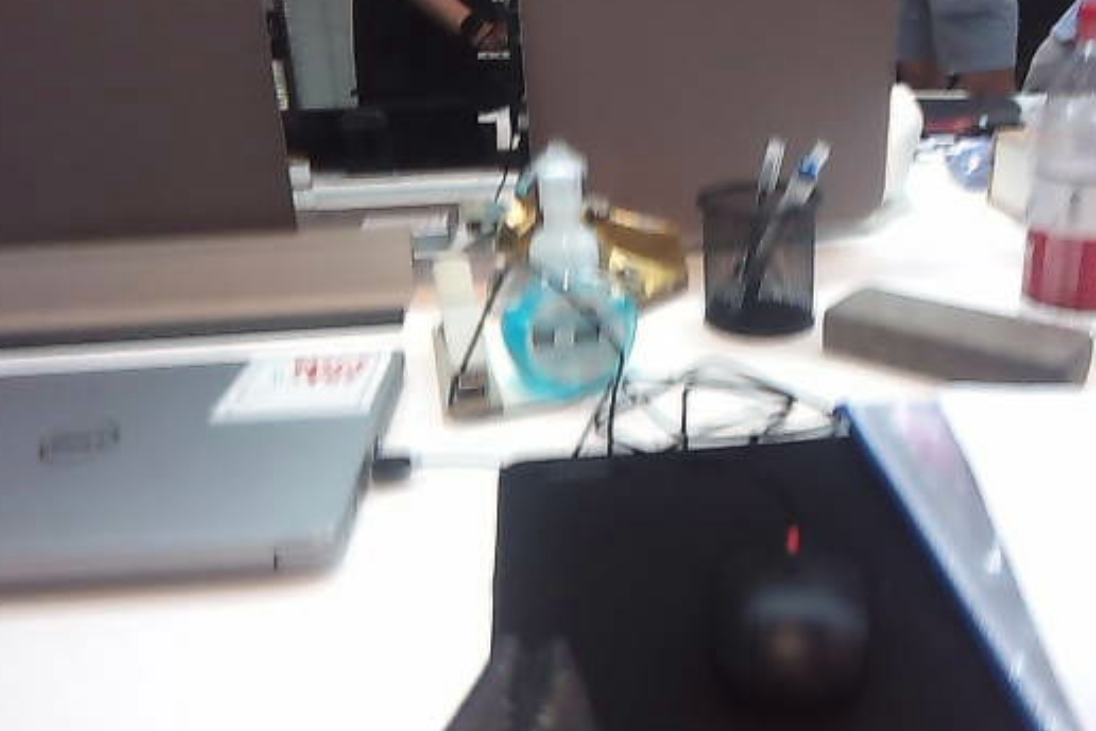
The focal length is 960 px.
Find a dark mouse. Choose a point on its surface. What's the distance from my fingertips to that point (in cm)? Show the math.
Where the fingertips would meet: at (535, 681), depth ≈ 9.6 cm
Dark mouse: at (791, 610), depth ≈ 37.5 cm
Forward = object depth - fingertip depth = 37.5 - 9.6 = 27.9 cm
Right of the fingertips ≈ 7.3 cm
Down from the fingertips ≈ 8.1 cm
Distance = √(forward² + right² + down²) = √(27.9² + 7.3² + 8.1²) = 30.0 cm
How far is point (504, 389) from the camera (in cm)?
63.3
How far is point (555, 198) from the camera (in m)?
0.59
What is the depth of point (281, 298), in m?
0.81
